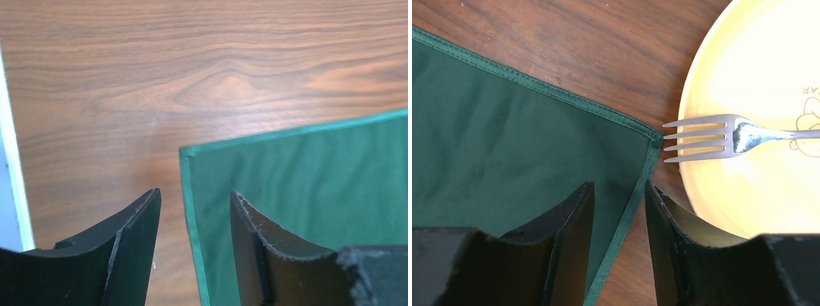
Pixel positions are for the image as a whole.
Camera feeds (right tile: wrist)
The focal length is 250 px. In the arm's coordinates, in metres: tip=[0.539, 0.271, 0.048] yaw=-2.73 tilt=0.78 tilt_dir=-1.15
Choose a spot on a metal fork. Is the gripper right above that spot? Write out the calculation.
Metal fork: pixel (739, 136)
Spot straight below the gripper: (619, 178)
Offset right in the image ≈ 0.072 m
Offset up in the image ≈ 0.030 m
Image right, in the arm's axes = (cos(yaw), sin(yaw)) = (cos(-2.73), sin(-2.73)) = (-0.916, -0.400)
Image up, in the arm's axes = (-sin(yaw), cos(yaw)) = (0.400, -0.916)
Move = offset right · image right + offset up · image up = 0.072 · (-0.916, -0.400) + 0.030 · (0.400, -0.916) = (-0.054, -0.056) m
Goal = tip + move = (0.539, 0.271) + (-0.054, -0.056) = (0.485, 0.215) m
Length of the move = √((-0.054)² + (-0.056)²) = 0.078 m
Lined up (within 0.02 m)? 0.078 ≥ 0.02, so no
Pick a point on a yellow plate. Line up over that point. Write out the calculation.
Yellow plate: pixel (757, 76)
Spot straight below the gripper: (619, 178)
Offset right in the image ≈ 0.086 m
Offset up in the image ≈ 0.066 m
Image right, in the arm's axes = (cos(yaw), sin(yaw)) = (cos(-2.73), sin(-2.73)) = (-0.916, -0.400)
Image up, in the arm's axes = (-sin(yaw), cos(yaw)) = (0.400, -0.916)
Move = offset right · image right + offset up · image up = 0.086 · (-0.916, -0.400) + 0.066 · (0.400, -0.916) = (-0.052, -0.095) m
Goal = tip + move = (0.539, 0.271) + (-0.052, -0.095) = (0.487, 0.176) m
Length of the move = √((-0.052)² + (-0.095)²) = 0.108 m
Lined up already (within 0.02 m)? 0.108 ≥ 0.02, so no
